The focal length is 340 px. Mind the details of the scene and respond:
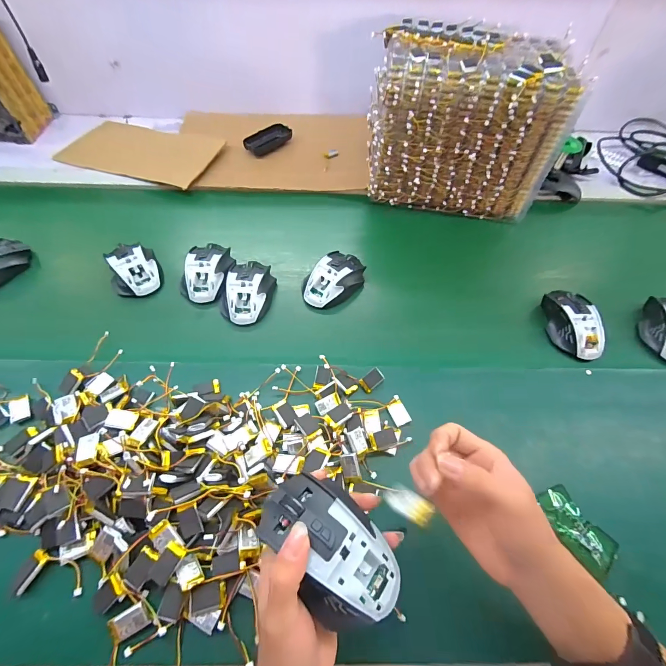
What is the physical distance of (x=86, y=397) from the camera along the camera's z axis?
42.1cm

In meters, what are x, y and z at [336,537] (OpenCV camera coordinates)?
(0.002, 0.148, 0.246)

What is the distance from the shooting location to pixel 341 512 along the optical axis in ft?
0.855

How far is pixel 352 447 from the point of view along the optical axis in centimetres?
38.1

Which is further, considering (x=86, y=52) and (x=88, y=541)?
(x=86, y=52)

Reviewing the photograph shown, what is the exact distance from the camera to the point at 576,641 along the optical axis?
0.821 feet

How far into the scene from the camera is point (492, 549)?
0.266m

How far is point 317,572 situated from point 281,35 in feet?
3.722

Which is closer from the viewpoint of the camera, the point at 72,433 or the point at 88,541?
the point at 88,541

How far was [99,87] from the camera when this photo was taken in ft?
2.714

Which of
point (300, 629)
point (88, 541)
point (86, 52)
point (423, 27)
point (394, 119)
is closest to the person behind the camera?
point (300, 629)

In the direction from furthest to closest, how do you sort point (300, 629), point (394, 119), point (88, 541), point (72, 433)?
point (394, 119) > point (72, 433) > point (88, 541) > point (300, 629)

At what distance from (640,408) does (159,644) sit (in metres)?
0.602

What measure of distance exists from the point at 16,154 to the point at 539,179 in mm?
1073

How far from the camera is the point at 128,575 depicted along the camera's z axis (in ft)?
1.042

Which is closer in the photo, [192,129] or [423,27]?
[423,27]

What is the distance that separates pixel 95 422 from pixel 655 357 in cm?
75.8

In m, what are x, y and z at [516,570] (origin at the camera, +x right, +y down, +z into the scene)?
(0.140, 0.182, 0.259)

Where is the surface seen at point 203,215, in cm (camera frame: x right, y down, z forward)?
(-27.0, -24.5, 71.0)

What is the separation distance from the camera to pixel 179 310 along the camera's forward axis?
0.517 meters

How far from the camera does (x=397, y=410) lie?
0.423 metres

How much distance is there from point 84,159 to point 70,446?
0.682 m

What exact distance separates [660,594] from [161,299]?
765mm
